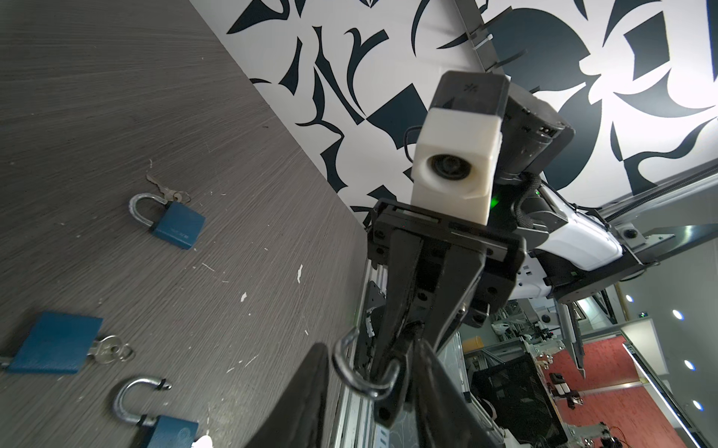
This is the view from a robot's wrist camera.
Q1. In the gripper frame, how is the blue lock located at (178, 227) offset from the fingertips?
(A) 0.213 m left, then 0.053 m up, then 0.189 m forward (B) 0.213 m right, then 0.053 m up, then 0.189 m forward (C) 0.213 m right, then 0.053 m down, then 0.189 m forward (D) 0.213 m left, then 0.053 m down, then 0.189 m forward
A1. D

